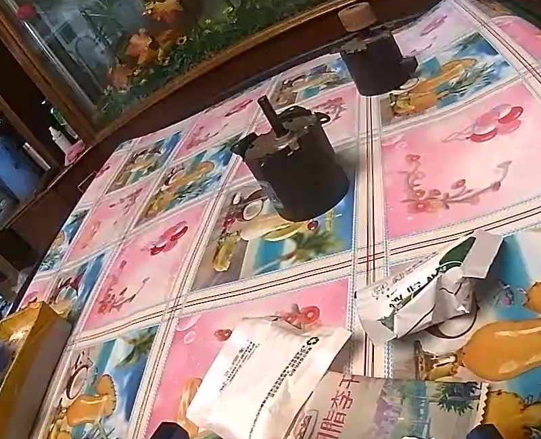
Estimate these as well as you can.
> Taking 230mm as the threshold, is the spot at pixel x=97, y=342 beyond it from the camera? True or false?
true
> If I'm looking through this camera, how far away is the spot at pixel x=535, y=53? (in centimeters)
roughly 28.4cm
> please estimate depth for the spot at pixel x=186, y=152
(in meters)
roughly 0.590m
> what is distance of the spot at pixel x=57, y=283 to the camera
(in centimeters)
roughly 51.4cm
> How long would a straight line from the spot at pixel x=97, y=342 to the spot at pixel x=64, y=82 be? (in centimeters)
roughly 152.0cm
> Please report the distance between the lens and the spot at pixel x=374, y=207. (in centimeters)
roughly 26.9cm
